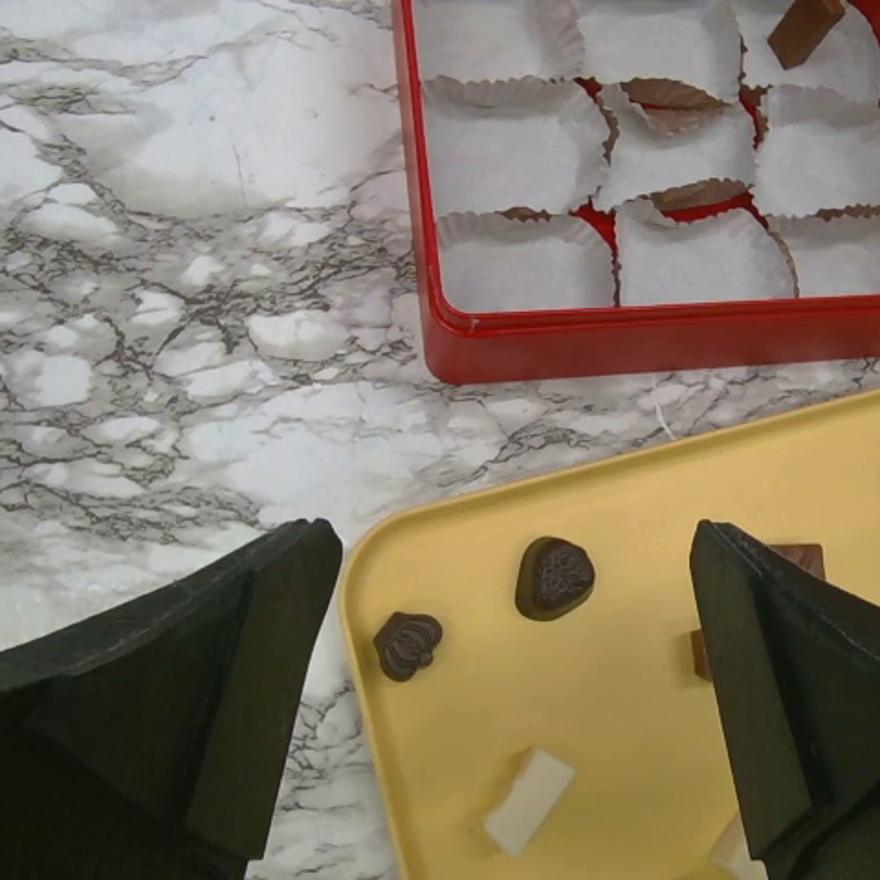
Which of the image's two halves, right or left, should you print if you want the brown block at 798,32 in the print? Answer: right
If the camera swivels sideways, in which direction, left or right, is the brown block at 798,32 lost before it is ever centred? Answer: left
